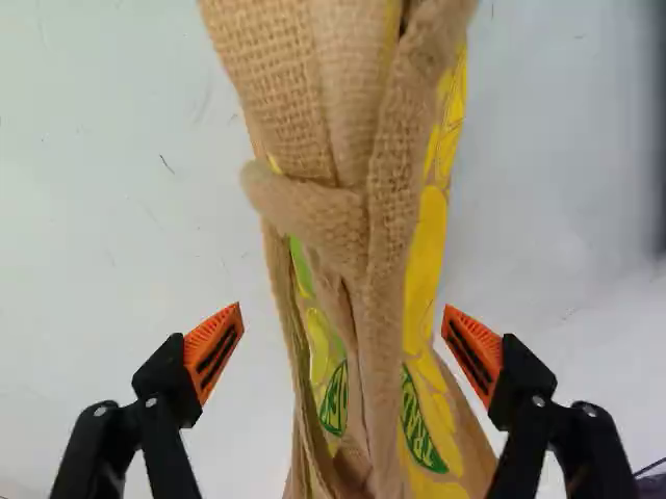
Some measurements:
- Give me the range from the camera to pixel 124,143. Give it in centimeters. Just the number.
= 28.3
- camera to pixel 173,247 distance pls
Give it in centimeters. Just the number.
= 33.9
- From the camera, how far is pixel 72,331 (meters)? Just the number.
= 0.370
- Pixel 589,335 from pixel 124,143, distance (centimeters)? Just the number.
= 78.2
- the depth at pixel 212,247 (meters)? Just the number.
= 0.344
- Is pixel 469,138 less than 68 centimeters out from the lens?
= Yep.
